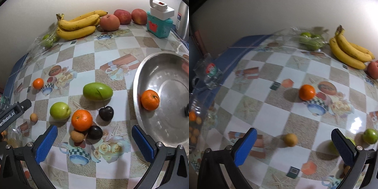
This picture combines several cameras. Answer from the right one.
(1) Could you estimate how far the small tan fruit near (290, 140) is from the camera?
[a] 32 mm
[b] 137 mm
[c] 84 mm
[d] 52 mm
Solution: b
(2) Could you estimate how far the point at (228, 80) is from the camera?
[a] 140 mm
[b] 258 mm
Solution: b
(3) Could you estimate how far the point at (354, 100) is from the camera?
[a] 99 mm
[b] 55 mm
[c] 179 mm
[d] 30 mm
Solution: c
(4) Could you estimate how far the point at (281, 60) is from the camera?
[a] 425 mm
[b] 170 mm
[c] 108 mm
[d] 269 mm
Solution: d
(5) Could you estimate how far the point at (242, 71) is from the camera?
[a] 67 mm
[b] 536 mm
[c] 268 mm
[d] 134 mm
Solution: c
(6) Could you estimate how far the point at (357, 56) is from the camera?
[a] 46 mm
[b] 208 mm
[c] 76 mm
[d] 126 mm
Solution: b
